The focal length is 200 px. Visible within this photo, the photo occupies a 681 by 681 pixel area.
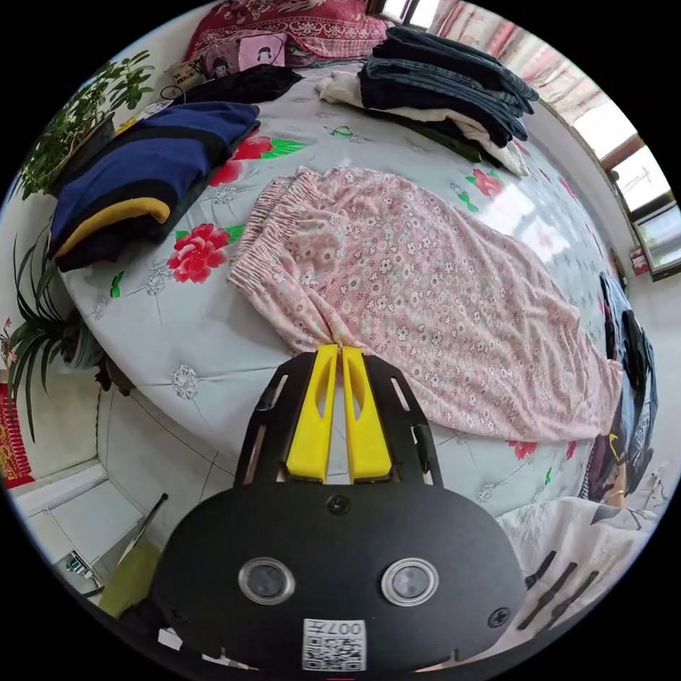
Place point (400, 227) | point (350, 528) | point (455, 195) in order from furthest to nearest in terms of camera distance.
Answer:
point (455, 195)
point (400, 227)
point (350, 528)

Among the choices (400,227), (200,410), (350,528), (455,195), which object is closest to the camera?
(350,528)

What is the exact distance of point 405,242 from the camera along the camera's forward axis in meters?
0.191

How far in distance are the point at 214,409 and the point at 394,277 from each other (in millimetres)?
209

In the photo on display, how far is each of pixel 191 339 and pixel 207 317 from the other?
2.7cm

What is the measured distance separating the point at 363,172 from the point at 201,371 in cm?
27.5

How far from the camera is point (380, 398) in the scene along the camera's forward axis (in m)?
0.086

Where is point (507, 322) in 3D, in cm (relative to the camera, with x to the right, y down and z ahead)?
(21.1, -2.5, 20.5)

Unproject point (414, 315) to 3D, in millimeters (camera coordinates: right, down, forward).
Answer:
(71, -24, 187)

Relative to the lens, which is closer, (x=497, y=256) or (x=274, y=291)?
(x=274, y=291)

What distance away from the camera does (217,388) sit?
16.1cm

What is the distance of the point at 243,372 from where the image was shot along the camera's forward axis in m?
0.166

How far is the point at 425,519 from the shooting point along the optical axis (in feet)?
0.129

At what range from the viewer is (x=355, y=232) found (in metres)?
0.186

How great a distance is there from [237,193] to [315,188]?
10.4cm

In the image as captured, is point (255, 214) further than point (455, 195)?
No

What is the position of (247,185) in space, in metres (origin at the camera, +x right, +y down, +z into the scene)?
(-0.119, -0.198, 0.200)

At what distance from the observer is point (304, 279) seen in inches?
7.15

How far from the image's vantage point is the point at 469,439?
0.183 meters

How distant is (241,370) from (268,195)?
0.185 m

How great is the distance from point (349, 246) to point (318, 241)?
2.9cm

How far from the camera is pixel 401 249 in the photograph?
18.9cm

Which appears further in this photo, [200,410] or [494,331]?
[494,331]
